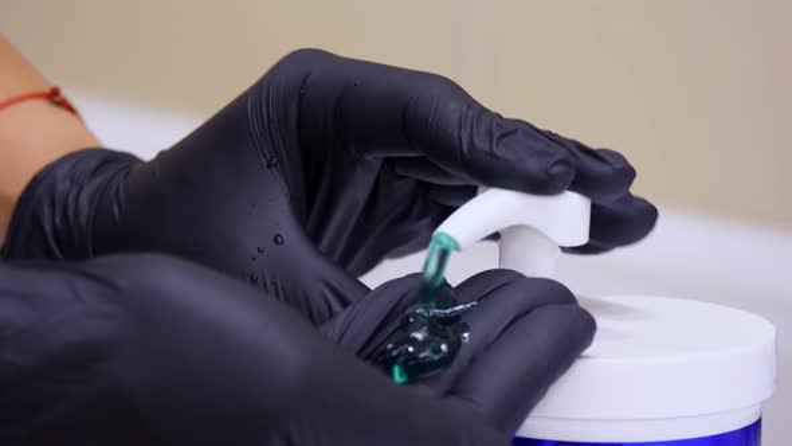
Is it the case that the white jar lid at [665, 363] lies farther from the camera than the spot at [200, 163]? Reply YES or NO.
NO
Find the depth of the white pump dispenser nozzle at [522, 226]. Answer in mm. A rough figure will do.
About 477 mm from the camera.
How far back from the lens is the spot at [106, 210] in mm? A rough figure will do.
Maybe 567 mm.
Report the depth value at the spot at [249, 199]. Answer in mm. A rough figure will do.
About 518 mm from the camera.
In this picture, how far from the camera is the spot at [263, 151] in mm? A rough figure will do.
It's roughly 527 mm from the lens.
